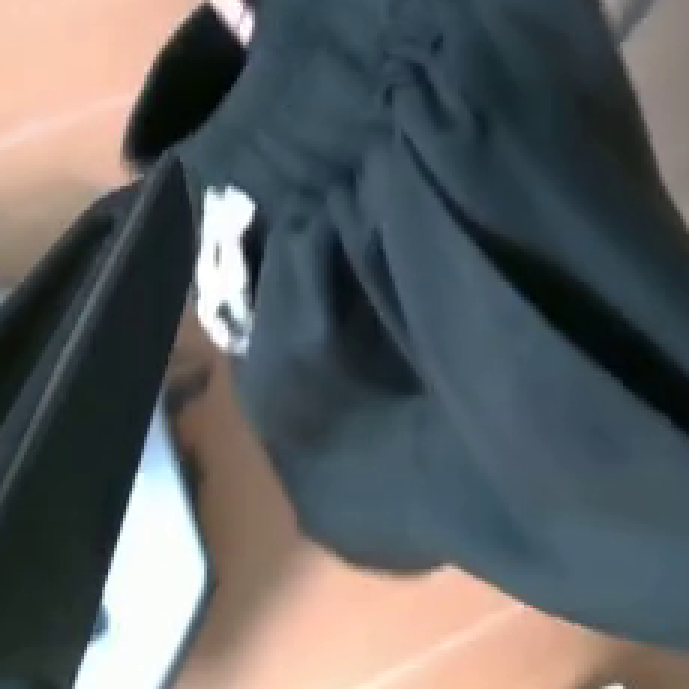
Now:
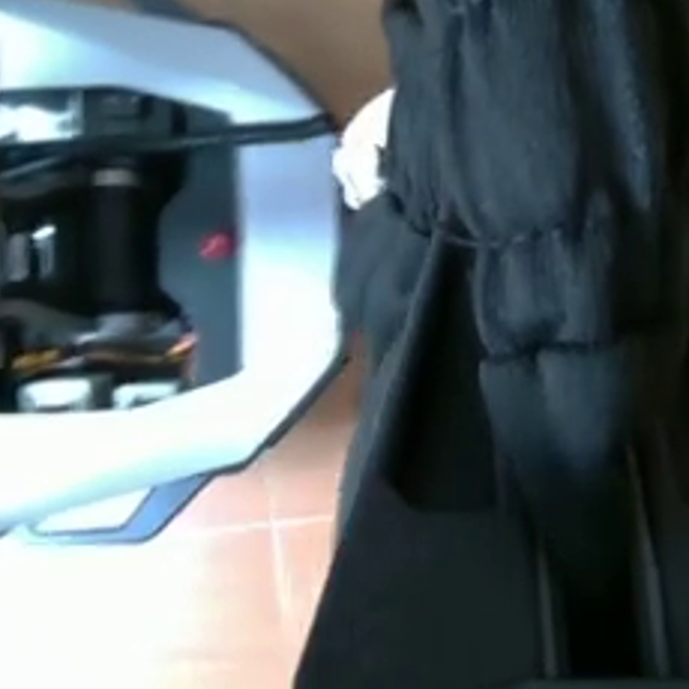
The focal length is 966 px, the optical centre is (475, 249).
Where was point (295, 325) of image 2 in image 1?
[153, 561]
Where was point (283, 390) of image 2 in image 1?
[159, 633]
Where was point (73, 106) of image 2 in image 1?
out of view
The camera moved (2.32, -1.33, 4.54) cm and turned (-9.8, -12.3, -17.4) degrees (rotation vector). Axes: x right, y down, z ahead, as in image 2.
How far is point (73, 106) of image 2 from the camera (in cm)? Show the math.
Match in image 1: out of view, so can't triangulate
Depth by eye: about 101.2 cm
